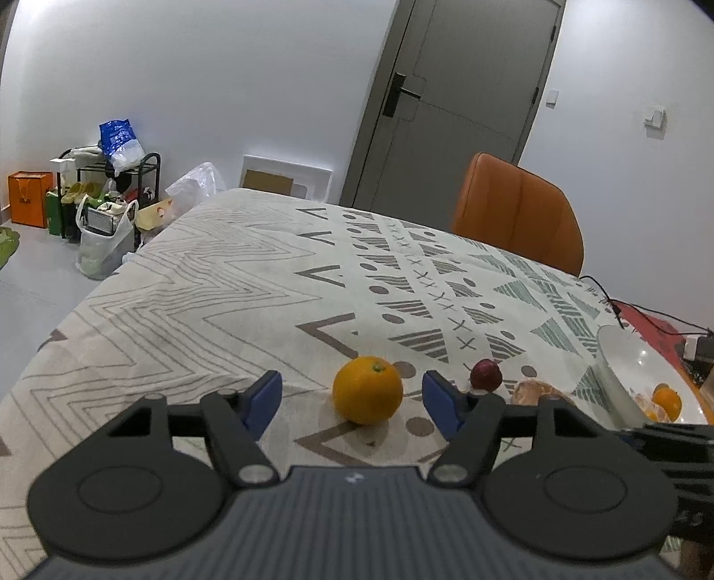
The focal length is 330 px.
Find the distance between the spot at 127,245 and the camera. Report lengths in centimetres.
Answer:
About 126.8 centimetres.
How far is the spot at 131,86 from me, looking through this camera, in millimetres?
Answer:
About 1158 millimetres.
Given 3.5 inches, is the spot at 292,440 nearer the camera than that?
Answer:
No.
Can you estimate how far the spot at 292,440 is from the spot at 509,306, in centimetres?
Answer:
About 28.8 centimetres.
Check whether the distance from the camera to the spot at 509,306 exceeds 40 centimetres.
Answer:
No.
